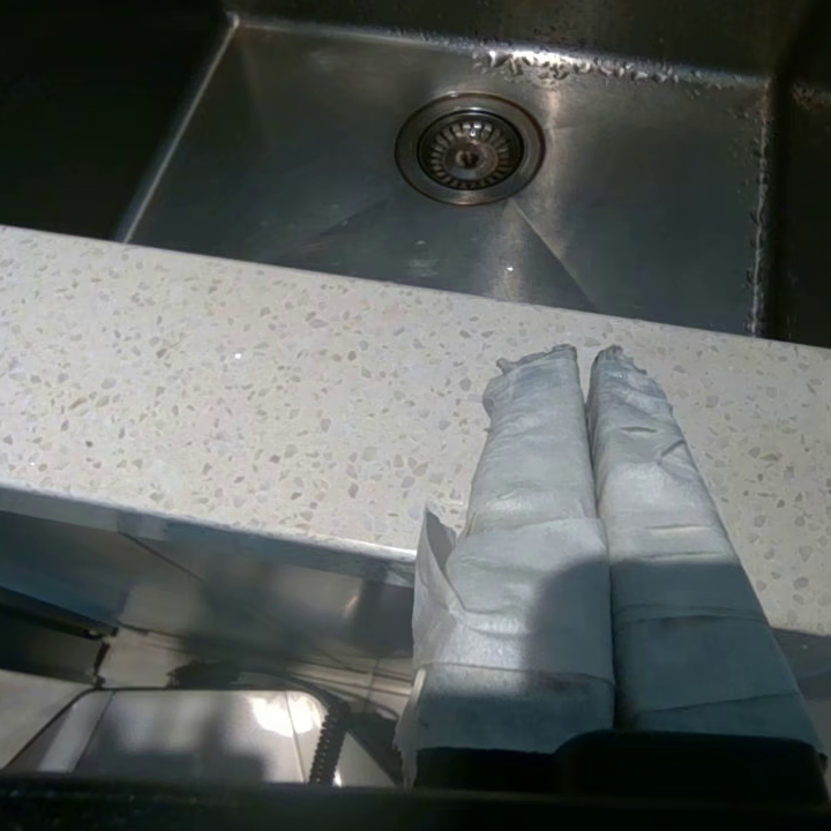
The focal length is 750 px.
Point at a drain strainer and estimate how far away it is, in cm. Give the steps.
Position in the image: (471, 136)
Edges: (396, 150), (541, 150)
Size in the image = 541 − 396 = 145 px
Actual size ≈ 11.7 cm
Distance = focal length × actual size / size in the image = 750 × 11.7 / 145 = 60.5 cm
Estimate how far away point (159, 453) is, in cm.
24.8
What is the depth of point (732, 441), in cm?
24.8
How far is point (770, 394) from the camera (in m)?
0.255
